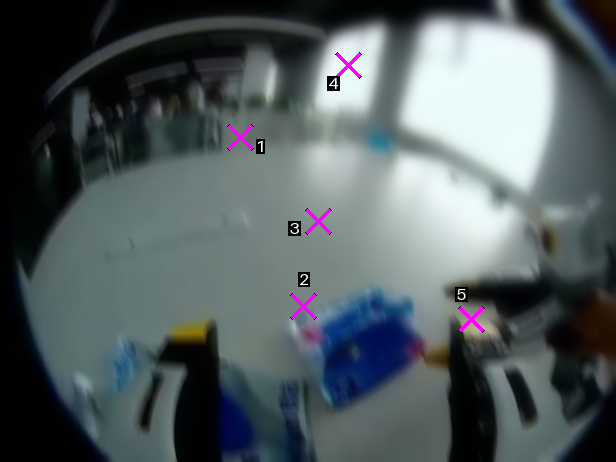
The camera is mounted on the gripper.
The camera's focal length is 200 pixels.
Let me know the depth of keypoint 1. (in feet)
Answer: 8.1
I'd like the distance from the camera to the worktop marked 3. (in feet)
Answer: 1.3
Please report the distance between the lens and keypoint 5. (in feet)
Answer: 0.8
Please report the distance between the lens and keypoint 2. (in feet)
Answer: 0.8
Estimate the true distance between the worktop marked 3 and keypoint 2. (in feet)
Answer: 0.6
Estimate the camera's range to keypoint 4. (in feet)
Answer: 8.3
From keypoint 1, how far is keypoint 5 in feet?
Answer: 10.1
